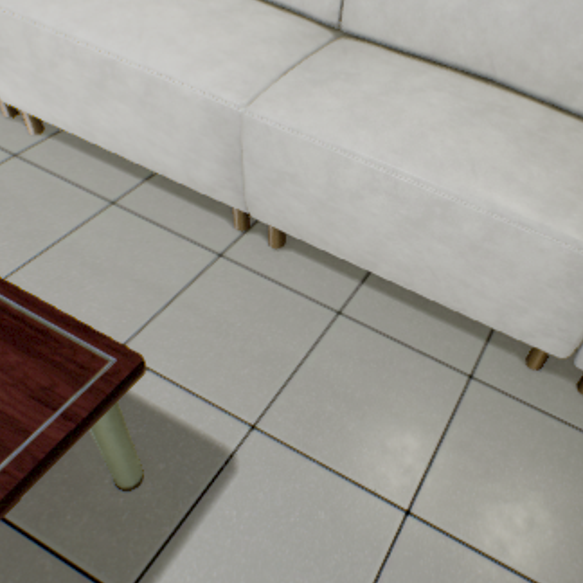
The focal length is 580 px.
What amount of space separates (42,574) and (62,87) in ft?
5.12

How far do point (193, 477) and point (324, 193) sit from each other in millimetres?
889

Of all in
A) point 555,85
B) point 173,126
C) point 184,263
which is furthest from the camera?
point 184,263

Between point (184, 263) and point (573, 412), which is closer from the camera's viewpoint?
point (573, 412)

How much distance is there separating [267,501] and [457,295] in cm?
81

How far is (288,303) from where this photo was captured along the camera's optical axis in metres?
2.05

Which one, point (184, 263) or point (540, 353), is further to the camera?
point (184, 263)

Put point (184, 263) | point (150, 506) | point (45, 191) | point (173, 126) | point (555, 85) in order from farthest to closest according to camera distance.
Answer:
point (45, 191)
point (184, 263)
point (173, 126)
point (555, 85)
point (150, 506)

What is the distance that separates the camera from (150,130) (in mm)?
2078

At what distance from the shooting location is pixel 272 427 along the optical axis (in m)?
1.75

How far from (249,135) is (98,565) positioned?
4.00 feet

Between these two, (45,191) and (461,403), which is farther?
(45,191)

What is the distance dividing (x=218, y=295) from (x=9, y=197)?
93cm

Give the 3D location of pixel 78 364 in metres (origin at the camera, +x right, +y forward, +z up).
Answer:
(-0.41, 1.26, -0.14)

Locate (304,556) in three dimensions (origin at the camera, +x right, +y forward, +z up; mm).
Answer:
(49, 1515, -665)

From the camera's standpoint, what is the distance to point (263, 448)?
171 cm

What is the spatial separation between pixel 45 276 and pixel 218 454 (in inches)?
35.5

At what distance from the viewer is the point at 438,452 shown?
168 centimetres

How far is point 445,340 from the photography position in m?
1.94

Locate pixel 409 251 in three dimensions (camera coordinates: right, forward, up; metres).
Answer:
(0.37, 1.74, 0.13)

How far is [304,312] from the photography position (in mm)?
2025

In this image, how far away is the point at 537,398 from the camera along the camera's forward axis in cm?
179

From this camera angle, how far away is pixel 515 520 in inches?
61.0
